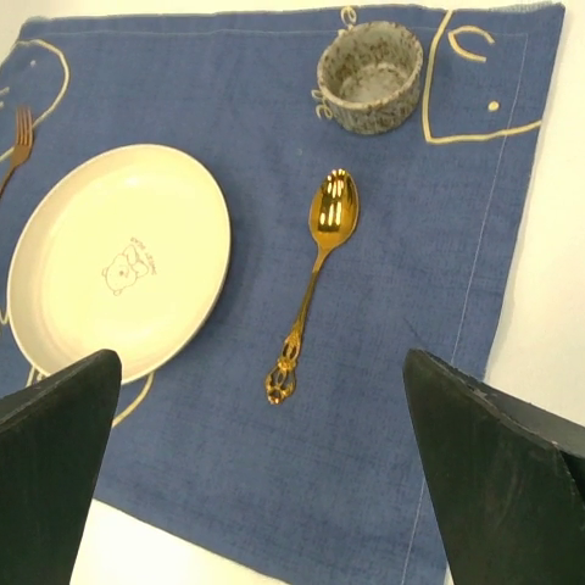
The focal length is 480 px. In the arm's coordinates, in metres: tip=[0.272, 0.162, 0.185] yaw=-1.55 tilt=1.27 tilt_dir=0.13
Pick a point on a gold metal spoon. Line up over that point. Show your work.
Gold metal spoon: pixel (311, 287)
Where the gripper would land: (351, 422)
Error right in the image: about -0.021 m
Error up in the image: about 0.090 m
Image right, in the arm's axes = (cos(yaw), sin(yaw)) = (cos(-1.55), sin(-1.55)) = (0.021, -1.000)
Image up, in the arm's axes = (-sin(yaw), cos(yaw)) = (1.000, 0.021)
Move = error right * image right + error up * image up = -0.021 * (0.021, -1.000) + 0.090 * (1.000, 0.021) = (0.090, 0.023) m
Goal = tip + move = (0.272, 0.162) + (0.090, 0.023) = (0.362, 0.185) m
Length of the move = sqrt(0.090^2 + 0.023^2) = 0.093 m
Lined up before moving (within 0.02 m)? 0.093 >= 0.02, so no
